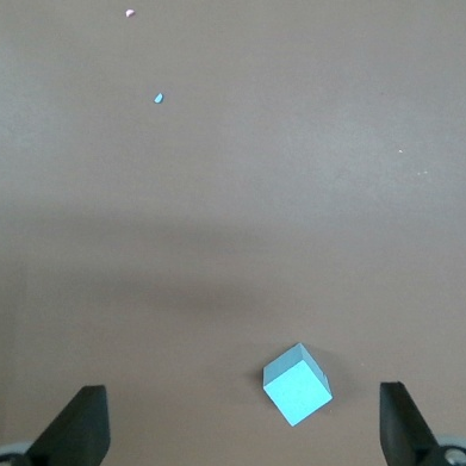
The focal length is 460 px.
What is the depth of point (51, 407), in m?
0.598
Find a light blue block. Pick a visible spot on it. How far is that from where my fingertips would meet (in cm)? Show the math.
Where the fingertips would meet: pixel (245, 389), depth ~ 16.4 cm
Light blue block: pixel (294, 383), depth ~ 53.0 cm
Forward = object depth - fingertip depth = 53.0 - 16.4 = 36.6 cm
Right of the fingertips ~ 3.3 cm
Down from the fingertips ~ 12.7 cm
Total distance = sqrt(forward**2 + right**2 + down**2) = sqrt(36.6**2 + 3.3**2 + 12.7**2) = 38.9 cm
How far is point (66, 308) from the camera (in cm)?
58.8
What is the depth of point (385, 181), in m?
0.571
